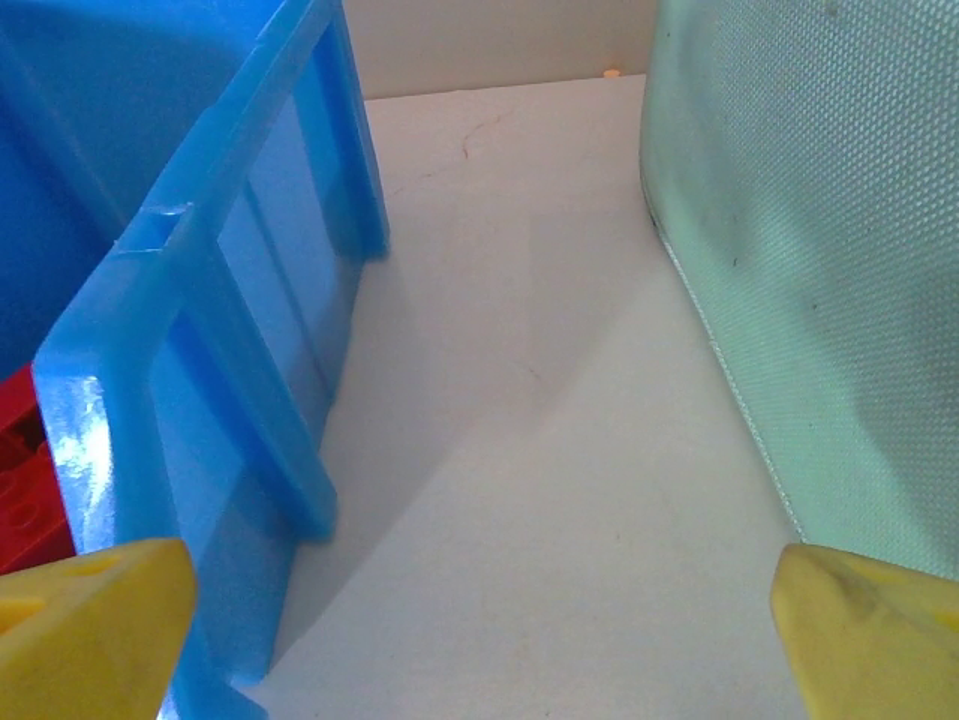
1. What lateral offset separates the red lego @ (35,531) from the gripper's fingertips? [inches] A rough figure will do. Digits only. Use signs: + is right.
-5
2. Tool tip moves 1.2 inches along its heading. Still short of the red lego @ (35,531) afterwards?
Yep.
